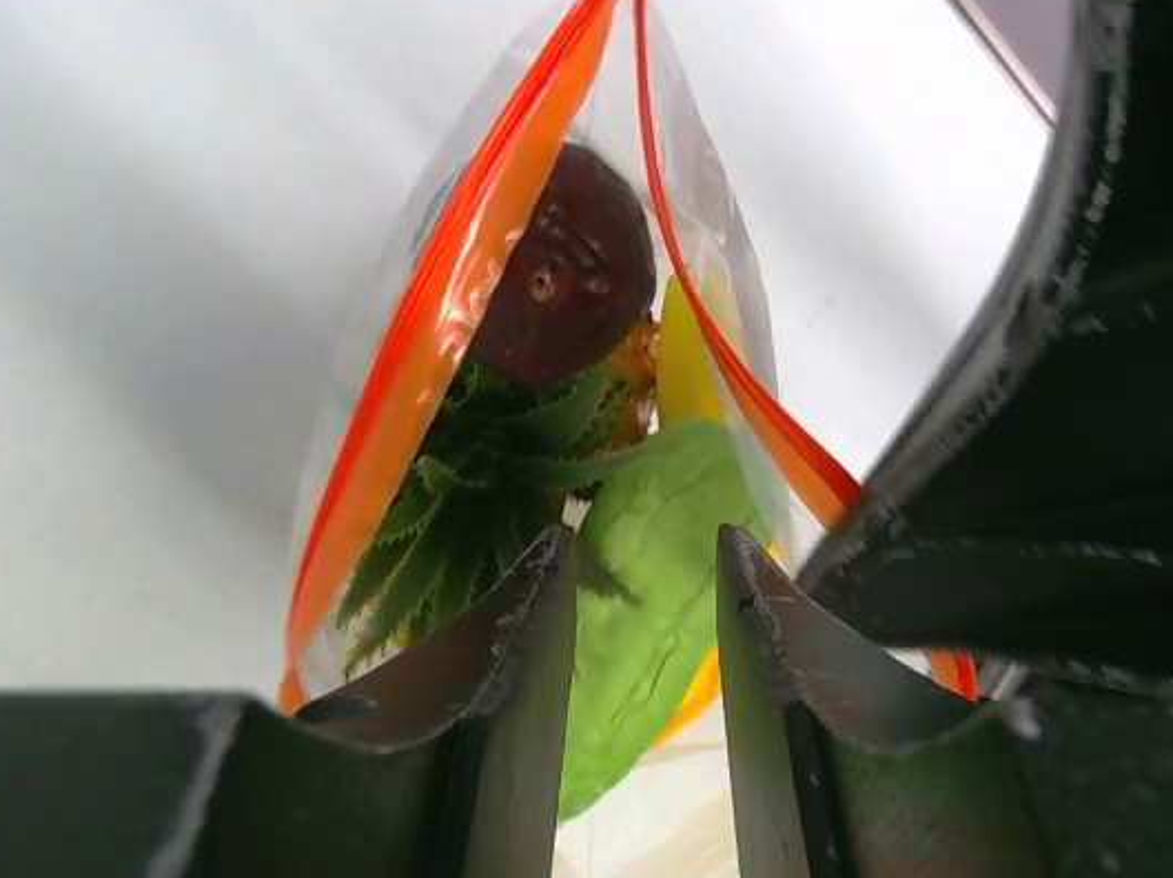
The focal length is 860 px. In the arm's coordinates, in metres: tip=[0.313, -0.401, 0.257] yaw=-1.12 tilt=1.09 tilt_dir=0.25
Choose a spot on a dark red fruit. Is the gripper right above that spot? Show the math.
Dark red fruit: at (564, 269)
Where the gripper would land: (444, 553)
Gap right in the picture ≈ -0.010 m (measured in the arm's xy plane; from this camera angle, the point appears right of the landing spot)
Gap up in the picture ≈ 0.050 m
Picture right, in the arm's axes = (cos(yaw), sin(yaw)) = (cos(-1.12), sin(-1.12)) = (0.436, -0.900)
Picture up, in the arm's axes = (-sin(yaw), cos(yaw)) = (0.900, 0.436)
Move = gap right × picture right + gap up × picture up = -0.010 × (0.436, -0.900) + 0.050 × (0.900, 0.436) = (0.041, 0.031) m
Target = tip + move = (0.313, -0.401) + (0.041, 0.031) = (0.354, -0.370) m
Length of the move = √(0.041² + 0.031²) = 0.051 m
Lined up (within 0.02 m)? 0.051 ≥ 0.02, so no
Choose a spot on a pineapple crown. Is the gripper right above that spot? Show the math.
Pineapple crown: at (460, 504)
Where the gripper would land: (444, 553)
Gap right in the picture ≈ -0.022 m
Gap up in the picture ≈ 0.008 m
Picture right, in the arm's axes = (cos(yaw), sin(yaw)) = (cos(-1.12), sin(-1.12)) = (0.436, -0.900)
Picture up, in the arm's axes = (-sin(yaw), cos(yaw)) = (0.900, 0.436)
Move = gap right × picture right + gap up × picture up = -0.022 × (0.436, -0.900) + 0.008 × (0.900, 0.436) = (-0.002, 0.023) m
Target = tip + move = (0.313, -0.401) + (-0.002, 0.023) = (0.311, -0.378) m
Length of the move = √((-0.002)² + 0.023²) = 0.023 m
Lined up (within 0.02 m)? 0.023 ≥ 0.02, so no
